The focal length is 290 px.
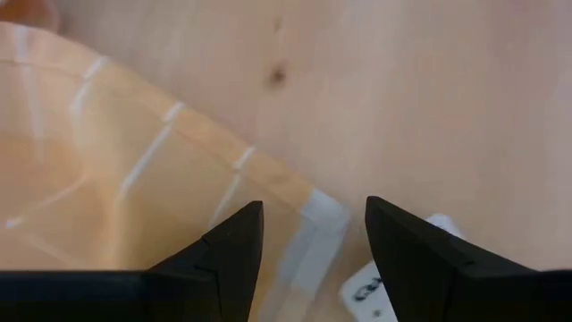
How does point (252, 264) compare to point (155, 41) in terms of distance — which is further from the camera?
point (155, 41)

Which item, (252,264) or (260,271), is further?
(260,271)

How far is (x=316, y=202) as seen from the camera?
11.4 cm

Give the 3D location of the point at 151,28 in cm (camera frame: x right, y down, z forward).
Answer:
(-6.3, -6.3, 13.2)

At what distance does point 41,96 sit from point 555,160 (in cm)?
21.6

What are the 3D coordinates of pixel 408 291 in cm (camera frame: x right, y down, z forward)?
(3.2, 3.3, 7.6)

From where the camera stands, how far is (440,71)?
0.404 feet

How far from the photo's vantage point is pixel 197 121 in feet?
0.40

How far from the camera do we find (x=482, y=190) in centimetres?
11.2

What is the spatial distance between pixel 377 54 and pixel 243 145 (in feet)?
0.23

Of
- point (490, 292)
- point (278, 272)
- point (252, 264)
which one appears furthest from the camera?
point (278, 272)

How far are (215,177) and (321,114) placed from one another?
0.05 m

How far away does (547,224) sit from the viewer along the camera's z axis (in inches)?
4.30

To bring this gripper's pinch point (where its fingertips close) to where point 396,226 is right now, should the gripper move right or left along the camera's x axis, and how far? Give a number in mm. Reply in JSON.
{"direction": "right", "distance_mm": 21}

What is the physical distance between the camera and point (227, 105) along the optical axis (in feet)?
0.41

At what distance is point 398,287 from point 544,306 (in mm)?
45

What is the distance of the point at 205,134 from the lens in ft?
0.40

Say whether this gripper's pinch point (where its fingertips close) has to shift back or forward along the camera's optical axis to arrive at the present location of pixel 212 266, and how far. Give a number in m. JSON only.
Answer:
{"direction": "back", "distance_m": 0.049}

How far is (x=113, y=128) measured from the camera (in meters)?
0.12

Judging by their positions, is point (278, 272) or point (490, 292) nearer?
point (490, 292)

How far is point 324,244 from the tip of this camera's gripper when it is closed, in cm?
1.3

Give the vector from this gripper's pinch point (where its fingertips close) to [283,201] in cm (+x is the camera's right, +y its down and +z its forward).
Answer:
(-1.2, -0.4, 0.6)

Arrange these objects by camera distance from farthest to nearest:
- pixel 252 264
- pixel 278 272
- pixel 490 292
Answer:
pixel 278 272 → pixel 252 264 → pixel 490 292

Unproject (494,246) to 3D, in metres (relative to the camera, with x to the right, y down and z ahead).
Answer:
(0.078, 0.031, 0.108)

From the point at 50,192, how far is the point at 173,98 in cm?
6.5

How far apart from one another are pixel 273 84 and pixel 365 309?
9.6cm

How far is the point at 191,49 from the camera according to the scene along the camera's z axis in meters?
0.13
